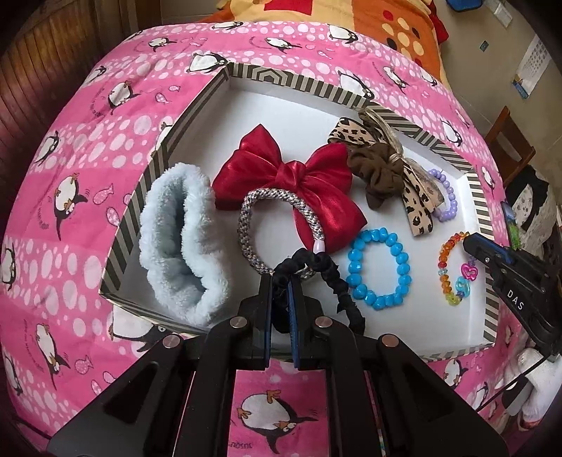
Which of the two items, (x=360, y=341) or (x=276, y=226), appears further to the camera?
(x=276, y=226)

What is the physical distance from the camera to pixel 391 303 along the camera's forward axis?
0.138m

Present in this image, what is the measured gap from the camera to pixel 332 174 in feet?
0.493

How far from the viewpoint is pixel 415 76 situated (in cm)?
25.8

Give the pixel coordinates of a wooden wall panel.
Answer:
(34, 70)

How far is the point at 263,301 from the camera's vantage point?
92mm

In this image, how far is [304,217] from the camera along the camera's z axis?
135 mm

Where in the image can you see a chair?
[509,136]

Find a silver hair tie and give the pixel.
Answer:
(246, 225)

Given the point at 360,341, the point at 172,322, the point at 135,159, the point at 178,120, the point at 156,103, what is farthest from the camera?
the point at 156,103

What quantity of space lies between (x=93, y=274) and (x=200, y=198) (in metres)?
0.106

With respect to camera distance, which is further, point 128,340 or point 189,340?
point 128,340

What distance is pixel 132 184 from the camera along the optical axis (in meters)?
0.140

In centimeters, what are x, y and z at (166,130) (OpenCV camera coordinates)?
(-10.2, -9.1, 16.4)

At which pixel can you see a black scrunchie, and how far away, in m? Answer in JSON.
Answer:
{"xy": [323, 270], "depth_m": 0.127}

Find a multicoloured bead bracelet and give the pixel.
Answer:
(452,268)

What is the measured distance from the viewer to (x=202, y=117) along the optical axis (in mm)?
157

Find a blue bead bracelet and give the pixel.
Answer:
[377,268]

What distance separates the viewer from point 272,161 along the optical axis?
144 millimetres

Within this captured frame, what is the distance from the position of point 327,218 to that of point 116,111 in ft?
0.789

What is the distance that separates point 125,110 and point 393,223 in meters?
0.289

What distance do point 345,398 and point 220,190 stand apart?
0.133 meters

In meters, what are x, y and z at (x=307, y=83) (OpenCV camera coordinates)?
(0.029, -0.145, 0.177)
